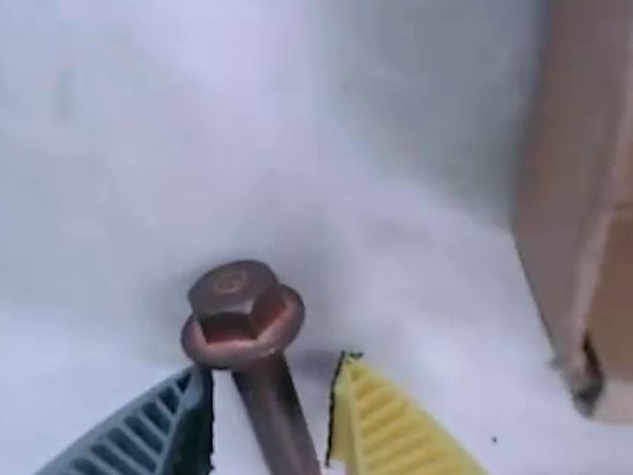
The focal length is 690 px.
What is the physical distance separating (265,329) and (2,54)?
0.062m

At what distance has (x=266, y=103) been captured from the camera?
115 millimetres

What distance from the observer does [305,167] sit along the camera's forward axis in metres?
0.120

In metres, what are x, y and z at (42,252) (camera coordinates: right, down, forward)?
(-0.051, 0.003, 0.125)

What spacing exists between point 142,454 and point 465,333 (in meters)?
0.068

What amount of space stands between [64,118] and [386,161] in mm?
55

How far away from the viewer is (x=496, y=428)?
148 mm

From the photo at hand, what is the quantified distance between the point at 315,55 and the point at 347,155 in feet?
0.058

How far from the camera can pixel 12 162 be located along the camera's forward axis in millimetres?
117

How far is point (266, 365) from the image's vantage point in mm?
119

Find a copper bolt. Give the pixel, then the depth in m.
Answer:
(245, 315), 0.111 m

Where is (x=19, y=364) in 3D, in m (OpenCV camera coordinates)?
(-0.061, 0.026, 0.135)

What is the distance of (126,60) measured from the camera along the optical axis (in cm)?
11.1

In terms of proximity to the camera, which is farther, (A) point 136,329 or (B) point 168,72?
(A) point 136,329

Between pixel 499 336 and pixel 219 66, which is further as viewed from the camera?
pixel 499 336

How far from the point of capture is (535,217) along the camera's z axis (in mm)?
111

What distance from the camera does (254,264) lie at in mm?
122
